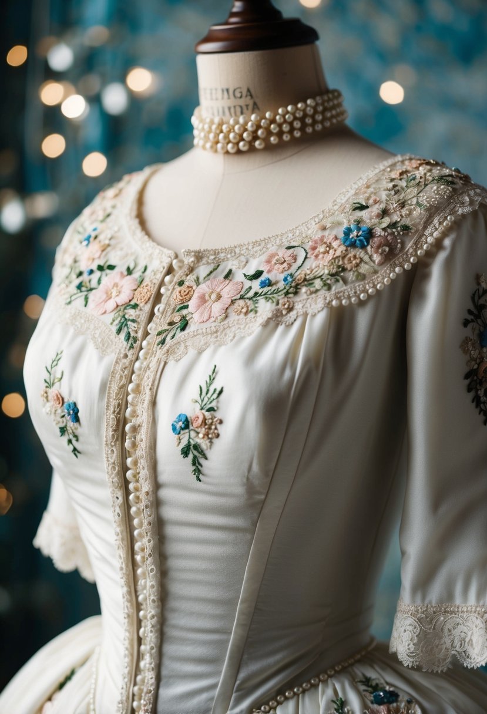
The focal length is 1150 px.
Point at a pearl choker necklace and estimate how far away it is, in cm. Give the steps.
Location: (268, 125)
Edges: (194, 139), (345, 109)
Apparent size = √((345 − 194)² + (139 − 109)²) = 154 px
Real size ≈ 11.5 cm
Distance from the camera = focal length × real size / apparent size = 1150 × 11.5 / 154 = 85.9 cm
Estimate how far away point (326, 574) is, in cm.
80.5
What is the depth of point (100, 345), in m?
0.822
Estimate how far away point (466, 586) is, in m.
0.764
